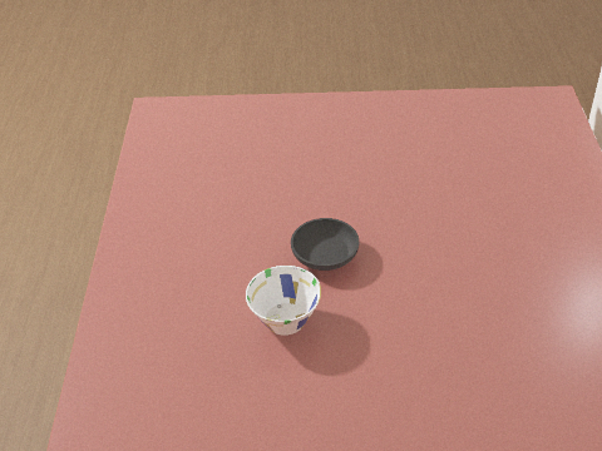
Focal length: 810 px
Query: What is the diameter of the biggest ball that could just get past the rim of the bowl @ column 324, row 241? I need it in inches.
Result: 3.5 in
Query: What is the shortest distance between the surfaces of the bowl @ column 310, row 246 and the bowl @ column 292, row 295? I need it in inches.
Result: 1.5 in
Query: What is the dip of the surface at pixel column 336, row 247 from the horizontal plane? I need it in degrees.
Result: 0°
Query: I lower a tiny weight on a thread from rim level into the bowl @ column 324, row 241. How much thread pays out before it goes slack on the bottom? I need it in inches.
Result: 0.8 in
